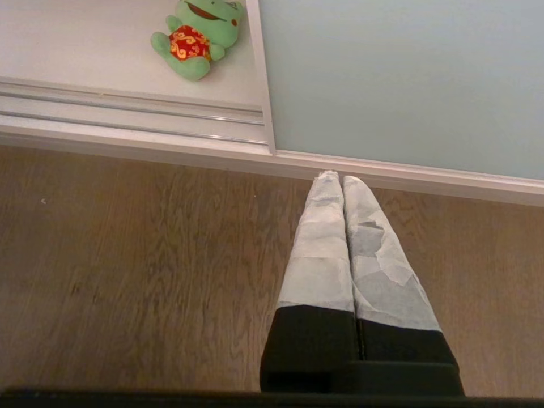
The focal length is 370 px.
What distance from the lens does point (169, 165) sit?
74.0cm

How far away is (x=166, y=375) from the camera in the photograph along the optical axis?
613mm

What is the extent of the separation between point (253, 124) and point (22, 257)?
0.48 metres

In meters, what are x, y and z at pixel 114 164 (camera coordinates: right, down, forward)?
(-0.306, -0.077, 0.745)

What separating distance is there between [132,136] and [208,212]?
0.639 ft

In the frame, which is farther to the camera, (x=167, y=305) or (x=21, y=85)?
(x=21, y=85)

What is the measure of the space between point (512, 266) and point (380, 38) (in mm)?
515

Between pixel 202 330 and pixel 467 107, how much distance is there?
1.762ft

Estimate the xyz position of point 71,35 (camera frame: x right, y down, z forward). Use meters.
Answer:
(-0.394, -0.334, 0.757)

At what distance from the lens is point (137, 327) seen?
2.105 feet

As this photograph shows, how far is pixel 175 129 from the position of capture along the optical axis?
689 millimetres

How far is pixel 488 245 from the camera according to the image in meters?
0.66

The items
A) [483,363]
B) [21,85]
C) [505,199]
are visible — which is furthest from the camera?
[21,85]

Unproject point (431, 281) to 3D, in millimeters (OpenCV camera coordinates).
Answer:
(290, 142, 639)

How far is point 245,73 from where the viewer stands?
2.333ft

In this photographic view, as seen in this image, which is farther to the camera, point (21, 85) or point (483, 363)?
point (21, 85)

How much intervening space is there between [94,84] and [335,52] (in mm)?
512

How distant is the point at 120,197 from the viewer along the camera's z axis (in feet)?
2.37

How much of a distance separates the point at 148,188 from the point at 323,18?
485 mm

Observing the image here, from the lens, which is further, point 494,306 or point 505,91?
point 494,306

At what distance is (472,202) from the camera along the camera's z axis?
26.86 inches

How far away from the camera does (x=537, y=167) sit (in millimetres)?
563

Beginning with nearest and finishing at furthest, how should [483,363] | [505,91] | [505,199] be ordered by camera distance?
1. [505,91]
2. [483,363]
3. [505,199]
